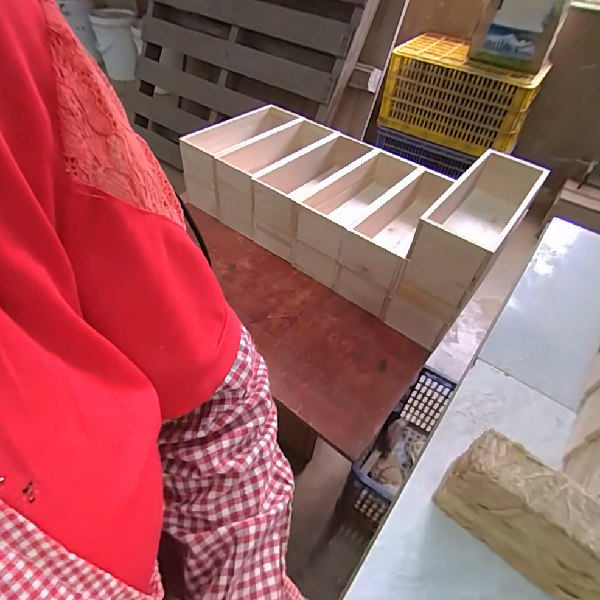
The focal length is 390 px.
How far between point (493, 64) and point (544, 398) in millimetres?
1571

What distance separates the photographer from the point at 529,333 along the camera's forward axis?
527mm

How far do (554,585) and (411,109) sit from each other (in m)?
1.893

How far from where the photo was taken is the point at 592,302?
56.2 centimetres

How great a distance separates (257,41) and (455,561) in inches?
76.03

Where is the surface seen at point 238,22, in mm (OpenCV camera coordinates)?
(-263, -1191, 1662)

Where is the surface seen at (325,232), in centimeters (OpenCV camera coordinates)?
(5.3, -13.8, 79.3)

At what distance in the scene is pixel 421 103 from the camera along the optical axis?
1.753 metres

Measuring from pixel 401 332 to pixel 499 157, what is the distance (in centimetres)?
41.6

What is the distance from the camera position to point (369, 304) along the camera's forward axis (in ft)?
2.749

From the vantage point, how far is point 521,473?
0.291 metres

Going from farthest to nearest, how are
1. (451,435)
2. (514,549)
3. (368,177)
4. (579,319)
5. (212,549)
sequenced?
(368,177)
(579,319)
(451,435)
(514,549)
(212,549)

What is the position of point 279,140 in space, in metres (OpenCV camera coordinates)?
(-0.056, -0.439, 1.067)

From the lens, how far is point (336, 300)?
2.874 feet

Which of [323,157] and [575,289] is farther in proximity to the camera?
[323,157]

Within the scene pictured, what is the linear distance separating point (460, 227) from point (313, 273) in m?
0.330

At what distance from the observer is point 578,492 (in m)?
0.284

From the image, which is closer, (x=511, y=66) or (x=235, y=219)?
(x=235, y=219)

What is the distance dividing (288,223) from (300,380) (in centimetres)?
34.8

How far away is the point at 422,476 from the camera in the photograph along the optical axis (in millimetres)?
387

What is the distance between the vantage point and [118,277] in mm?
186

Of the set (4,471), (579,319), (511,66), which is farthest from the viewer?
(511,66)

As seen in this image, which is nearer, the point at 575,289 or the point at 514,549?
the point at 514,549
